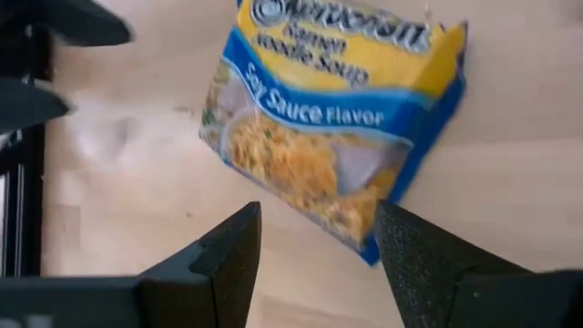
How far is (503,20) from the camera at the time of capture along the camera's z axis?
5.42 inches

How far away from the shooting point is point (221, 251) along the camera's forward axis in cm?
6.6

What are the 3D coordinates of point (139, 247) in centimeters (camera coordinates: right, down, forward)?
(-14.9, 8.2, 28.9)

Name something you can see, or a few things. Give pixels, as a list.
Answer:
- packet (337, 119)

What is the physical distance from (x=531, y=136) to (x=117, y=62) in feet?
1.16

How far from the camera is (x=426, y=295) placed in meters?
0.07

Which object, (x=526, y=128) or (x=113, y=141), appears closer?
(x=526, y=128)

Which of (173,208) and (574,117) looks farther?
(173,208)

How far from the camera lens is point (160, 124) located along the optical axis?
270 mm

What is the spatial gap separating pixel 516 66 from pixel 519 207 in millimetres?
65

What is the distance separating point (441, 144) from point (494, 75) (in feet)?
0.13

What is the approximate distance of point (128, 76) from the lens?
0.30 m

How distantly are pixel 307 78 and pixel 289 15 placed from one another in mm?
34

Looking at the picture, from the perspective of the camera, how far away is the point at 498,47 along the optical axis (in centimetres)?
13.9

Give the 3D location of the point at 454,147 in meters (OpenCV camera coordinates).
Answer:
(0.083, -0.009, 0.149)

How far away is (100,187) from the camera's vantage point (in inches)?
12.86

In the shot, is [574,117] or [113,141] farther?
[113,141]

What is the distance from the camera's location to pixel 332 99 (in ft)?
0.43
